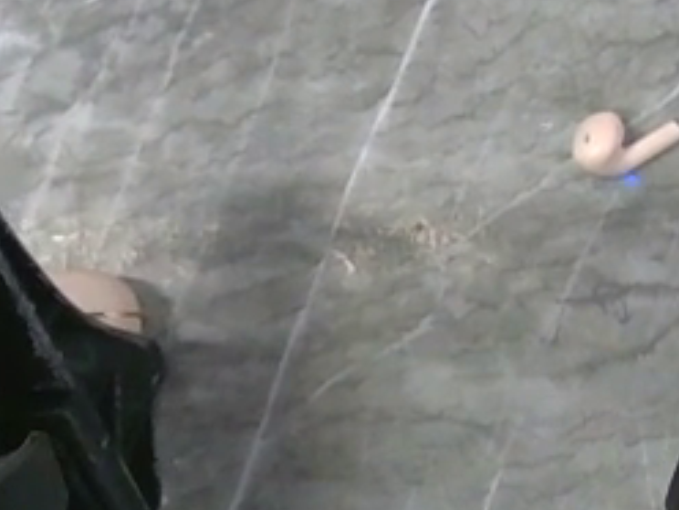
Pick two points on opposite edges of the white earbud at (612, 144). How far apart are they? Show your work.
Real size ~ 2.6 cm
Endpoints: (573, 140), (663, 151)
Size in the image = sqrt((663 - 573)**2 + (151 - 140)**2) = 91 px
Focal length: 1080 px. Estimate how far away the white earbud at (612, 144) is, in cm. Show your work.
Depth = focal length * real size / size in the image = 1080 * 2.6 / 91 = 30.9 cm
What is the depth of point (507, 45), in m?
0.323
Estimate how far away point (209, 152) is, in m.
0.348
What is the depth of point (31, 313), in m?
0.247
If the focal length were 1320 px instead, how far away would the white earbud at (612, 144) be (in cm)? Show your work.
Depth = focal length * real size / size in the image = 1320 * 2.6 / 91 = 37.7 cm
